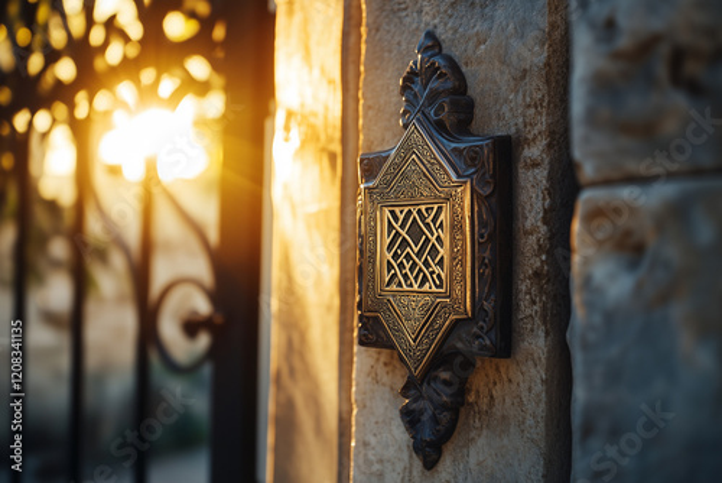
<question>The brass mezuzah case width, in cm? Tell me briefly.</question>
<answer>Somewhere near 7.1 centimeters.</answer>
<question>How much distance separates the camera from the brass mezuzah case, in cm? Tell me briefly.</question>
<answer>47.2 centimeters or so.</answer>
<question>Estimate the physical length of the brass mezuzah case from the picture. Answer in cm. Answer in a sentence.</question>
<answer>It measures roughly 20.0 centimeters.</answer>
